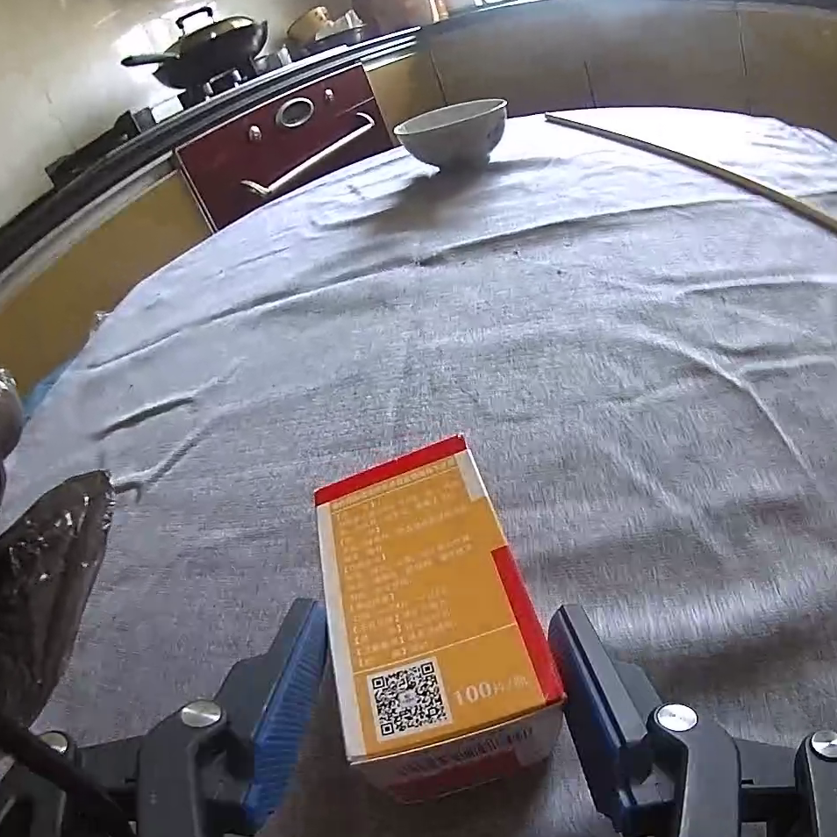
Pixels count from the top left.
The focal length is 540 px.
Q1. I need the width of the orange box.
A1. approximately 4.6 cm

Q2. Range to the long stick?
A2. approximately 29.0 cm

